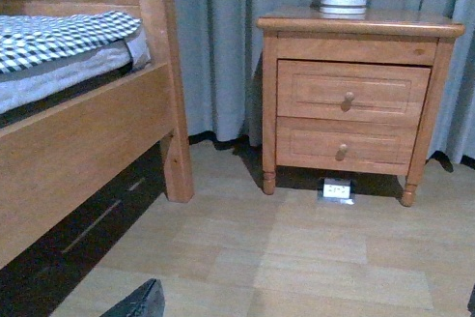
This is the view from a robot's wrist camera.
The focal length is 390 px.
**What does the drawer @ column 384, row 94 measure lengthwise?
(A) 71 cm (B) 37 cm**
(B) 37 cm

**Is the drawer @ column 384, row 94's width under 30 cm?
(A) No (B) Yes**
(B) Yes

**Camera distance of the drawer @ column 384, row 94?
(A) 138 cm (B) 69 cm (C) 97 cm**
(C) 97 cm

